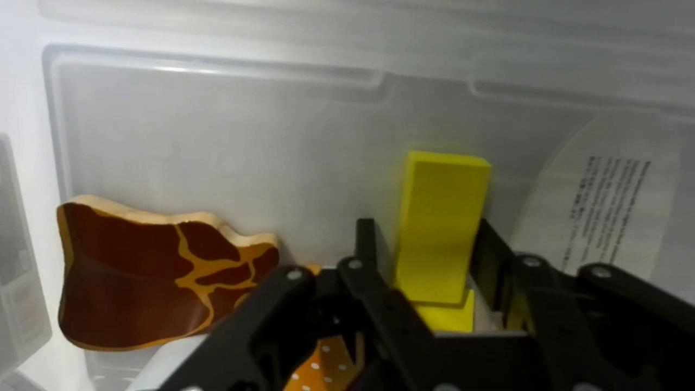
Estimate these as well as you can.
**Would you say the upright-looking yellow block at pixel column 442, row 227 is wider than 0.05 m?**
nope

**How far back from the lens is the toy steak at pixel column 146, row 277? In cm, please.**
16.0 cm

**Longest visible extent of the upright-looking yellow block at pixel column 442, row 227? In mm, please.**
63 mm

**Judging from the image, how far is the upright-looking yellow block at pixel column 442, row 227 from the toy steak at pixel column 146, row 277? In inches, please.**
4.7 in

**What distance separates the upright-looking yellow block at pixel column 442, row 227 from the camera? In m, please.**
0.156 m

